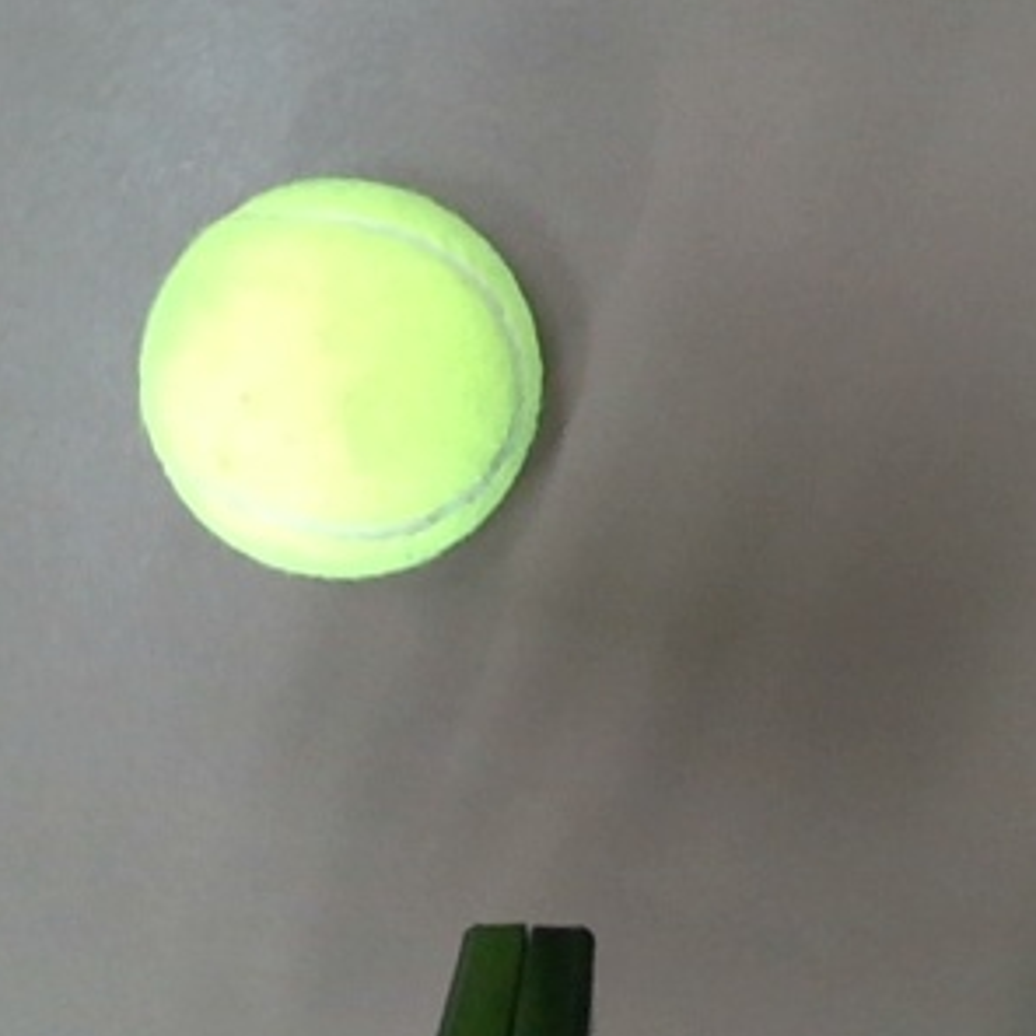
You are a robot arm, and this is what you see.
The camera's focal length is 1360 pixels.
Is the yellow-green tennis ball's width under 1.2 inches?
No.
